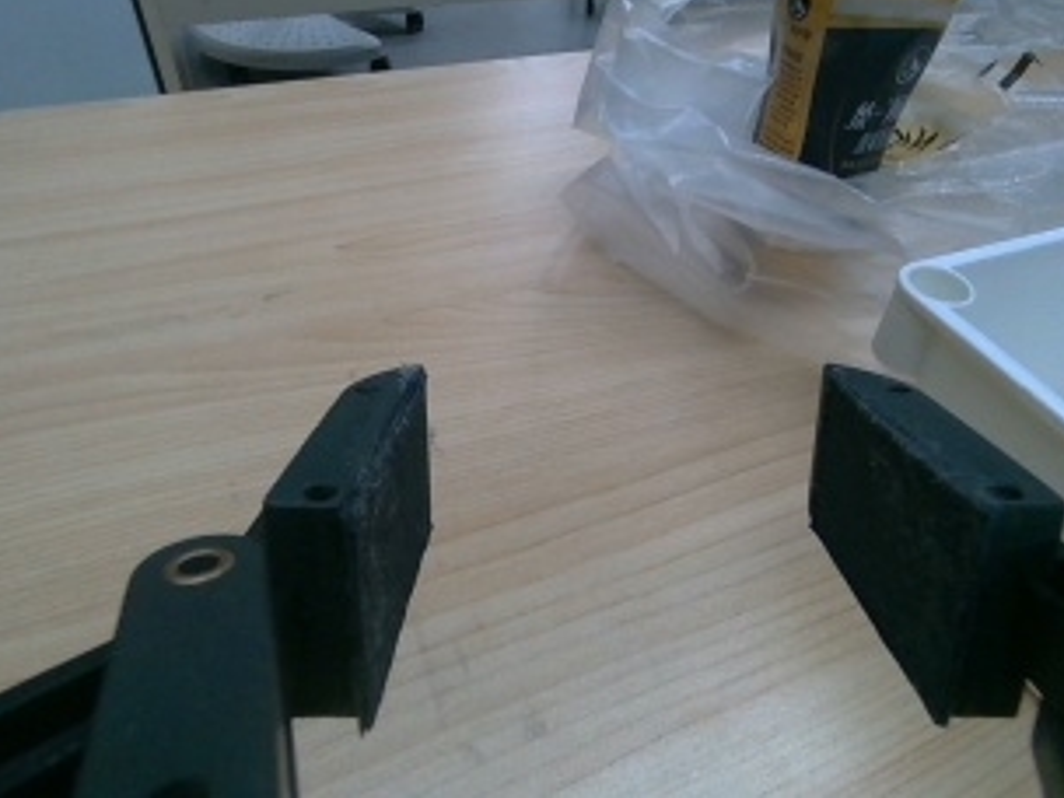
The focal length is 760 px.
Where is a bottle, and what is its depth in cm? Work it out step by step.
Pixel: (866, 8)
Endpoints: (776, 48), (921, 70)
Size in the image = sqrt((921 - 776)^2 + (70 - 48)^2) = 147 px
Real size: about 4.9 cm
Depth = focal length * real size / size in the image = 760 * 4.9 / 147 = 25.3 cm
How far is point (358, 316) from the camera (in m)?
0.296
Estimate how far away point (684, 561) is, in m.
0.223
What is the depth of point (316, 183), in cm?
36.6
